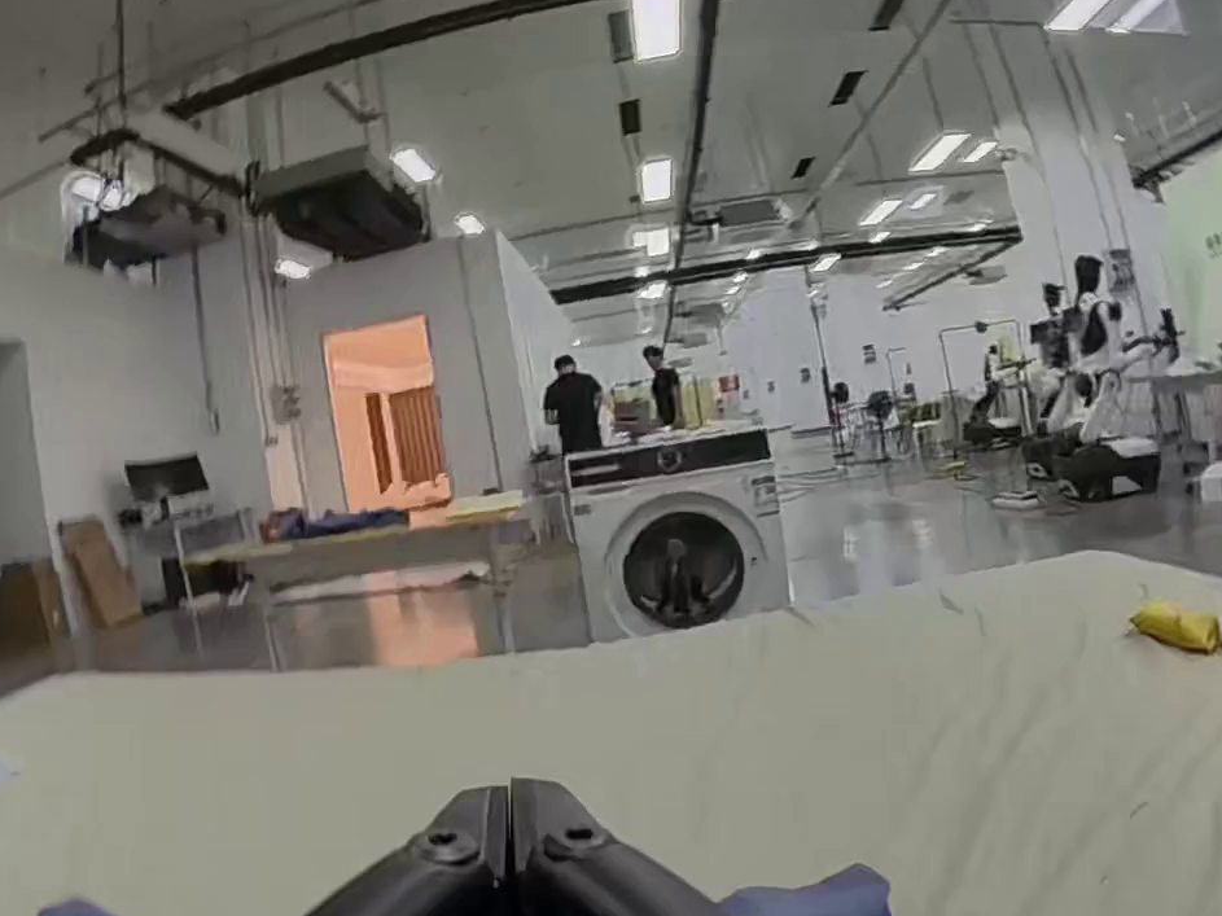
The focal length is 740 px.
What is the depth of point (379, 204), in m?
6.120
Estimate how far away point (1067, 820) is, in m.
0.398
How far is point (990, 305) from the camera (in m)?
7.286
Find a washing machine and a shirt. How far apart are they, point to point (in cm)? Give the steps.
Washing machine: pixel (678, 515), depth ≈ 208.4 cm
Shirt: pixel (574, 390), depth ≈ 622.8 cm
Gap in the image plane ≈ 81.7 cm
Depth gap = 622.8 - 208.4 = 414.4 cm
Total distance = √(gap in the image plane² + depth gap²) = √(81.7² + 414.4²) = 422.4 cm
